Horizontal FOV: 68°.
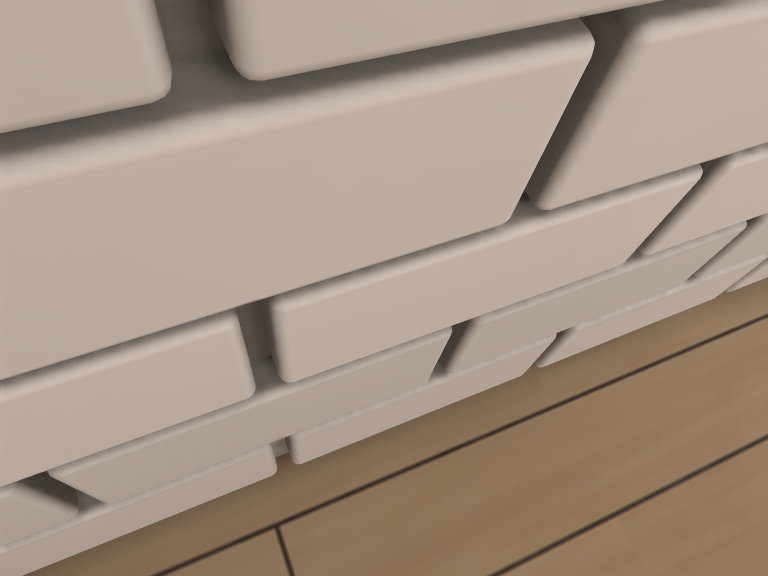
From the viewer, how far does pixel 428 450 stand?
2.243ft

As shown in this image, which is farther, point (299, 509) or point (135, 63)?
point (299, 509)

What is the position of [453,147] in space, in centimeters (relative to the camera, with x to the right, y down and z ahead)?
(2.8, -5.6, 22.8)

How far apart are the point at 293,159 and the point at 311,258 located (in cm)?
6.8

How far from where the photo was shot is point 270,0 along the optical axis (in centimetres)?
14.2

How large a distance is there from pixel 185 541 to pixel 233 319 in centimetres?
43.7

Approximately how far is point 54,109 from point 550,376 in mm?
695

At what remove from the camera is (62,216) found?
0.17 metres

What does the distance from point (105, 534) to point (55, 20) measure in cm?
52.4

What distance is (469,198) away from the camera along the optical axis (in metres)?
0.27

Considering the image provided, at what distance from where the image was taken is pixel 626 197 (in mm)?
349

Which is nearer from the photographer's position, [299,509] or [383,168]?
[383,168]

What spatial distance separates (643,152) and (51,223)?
0.28 metres

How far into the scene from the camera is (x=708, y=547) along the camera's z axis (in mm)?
664

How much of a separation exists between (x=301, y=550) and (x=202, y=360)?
0.40 meters

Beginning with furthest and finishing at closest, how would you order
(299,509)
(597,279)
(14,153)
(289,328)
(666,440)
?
(666,440), (299,509), (597,279), (289,328), (14,153)

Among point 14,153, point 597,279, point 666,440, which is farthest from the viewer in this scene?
point 666,440

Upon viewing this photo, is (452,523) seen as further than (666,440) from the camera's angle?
No

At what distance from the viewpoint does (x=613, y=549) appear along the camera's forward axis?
651mm

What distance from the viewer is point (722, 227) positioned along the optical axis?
19.14 inches

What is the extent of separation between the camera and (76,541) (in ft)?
1.65

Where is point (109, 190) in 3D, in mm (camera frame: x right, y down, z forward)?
(-84, -30, 174)

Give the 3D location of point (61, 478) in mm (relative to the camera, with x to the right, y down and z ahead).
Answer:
(-205, 121, 361)
